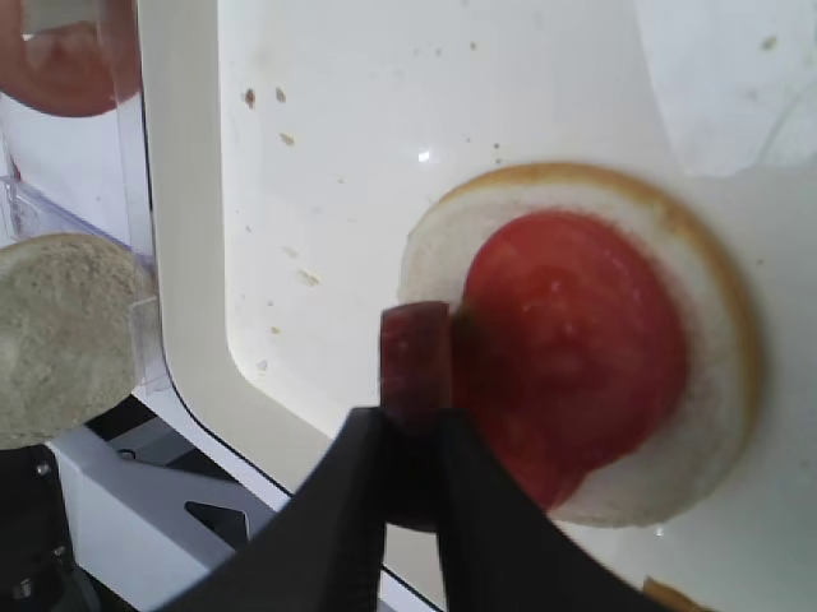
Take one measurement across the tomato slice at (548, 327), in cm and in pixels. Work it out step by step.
Physical size ≈ 5.5 cm
Edge pixels: (483, 246), (641, 443)
Apparent size = sqrt((641 - 483)^2 + (443 - 246)^2) = 253 px
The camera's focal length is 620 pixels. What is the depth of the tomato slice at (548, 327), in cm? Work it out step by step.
Distance = focal length * physical size / apparent size = 620 * 5.5 / 253 = 13.5 cm
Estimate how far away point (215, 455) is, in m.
0.32
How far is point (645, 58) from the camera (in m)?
0.13
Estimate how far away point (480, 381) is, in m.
0.16
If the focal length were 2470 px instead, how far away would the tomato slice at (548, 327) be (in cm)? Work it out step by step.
Distance = focal length * physical size / apparent size = 2470 * 5.5 / 253 = 53.7 cm
